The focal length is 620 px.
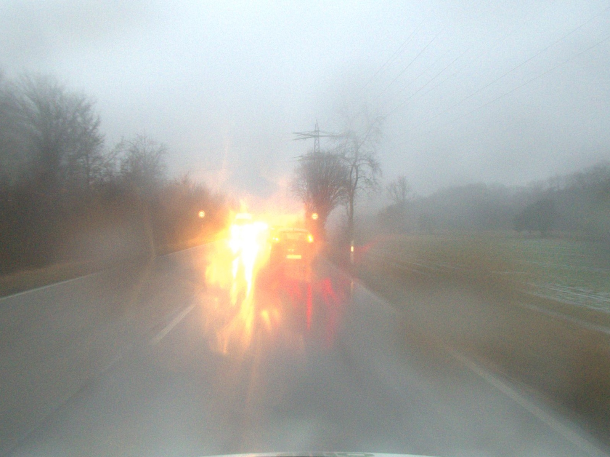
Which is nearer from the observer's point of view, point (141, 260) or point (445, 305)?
point (445, 305)

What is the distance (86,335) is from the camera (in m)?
8.52

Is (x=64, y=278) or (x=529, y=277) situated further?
(x=529, y=277)

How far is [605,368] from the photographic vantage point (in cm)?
637

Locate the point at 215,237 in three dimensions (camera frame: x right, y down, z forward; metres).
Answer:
(-8.29, 0.81, 57.25)

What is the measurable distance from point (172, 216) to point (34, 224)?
104 feet

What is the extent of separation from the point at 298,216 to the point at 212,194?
27.3 ft

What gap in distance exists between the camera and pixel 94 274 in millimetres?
18278

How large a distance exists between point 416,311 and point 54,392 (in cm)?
712

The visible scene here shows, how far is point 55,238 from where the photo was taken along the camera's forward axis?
27.9 m

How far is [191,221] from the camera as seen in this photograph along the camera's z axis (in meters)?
56.9

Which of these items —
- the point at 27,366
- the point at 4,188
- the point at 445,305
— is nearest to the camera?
the point at 27,366

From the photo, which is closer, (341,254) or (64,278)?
(64,278)

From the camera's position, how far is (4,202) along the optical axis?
24.0m

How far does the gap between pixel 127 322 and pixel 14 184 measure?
17454 millimetres

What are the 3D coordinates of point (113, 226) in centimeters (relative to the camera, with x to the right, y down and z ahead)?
(-761, -9, 2431)

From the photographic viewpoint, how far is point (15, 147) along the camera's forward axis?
24421mm

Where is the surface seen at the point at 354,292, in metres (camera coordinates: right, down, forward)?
(1.96, 2.43, 24.51)

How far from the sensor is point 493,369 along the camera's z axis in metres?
6.97

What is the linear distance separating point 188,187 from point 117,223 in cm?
3287

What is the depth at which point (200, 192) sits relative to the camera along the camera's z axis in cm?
5692

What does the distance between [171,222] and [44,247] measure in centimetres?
3092

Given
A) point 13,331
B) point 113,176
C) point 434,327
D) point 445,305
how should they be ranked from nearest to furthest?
point 13,331 < point 434,327 < point 445,305 < point 113,176
